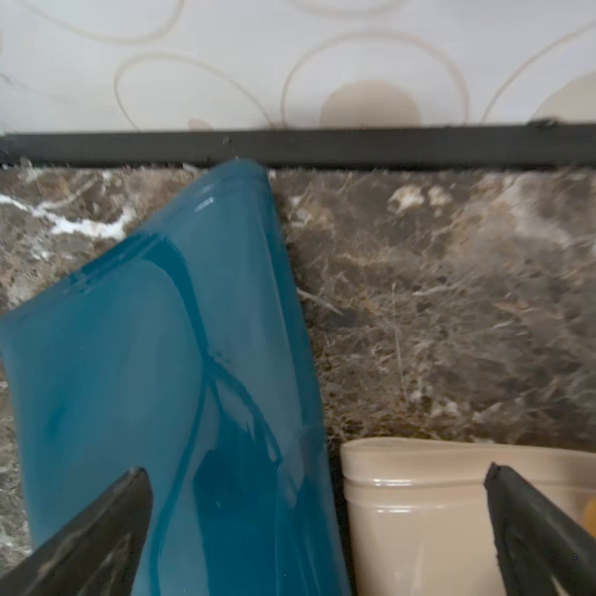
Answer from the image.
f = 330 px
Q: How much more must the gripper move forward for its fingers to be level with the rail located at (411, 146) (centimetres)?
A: 13.4
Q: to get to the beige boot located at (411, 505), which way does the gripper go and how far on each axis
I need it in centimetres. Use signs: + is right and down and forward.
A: [+3.3, +2.6, +1.1]
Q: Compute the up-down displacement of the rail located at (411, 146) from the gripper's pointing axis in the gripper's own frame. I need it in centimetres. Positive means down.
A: -7.5
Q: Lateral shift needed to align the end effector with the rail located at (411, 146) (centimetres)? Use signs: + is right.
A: +5.2
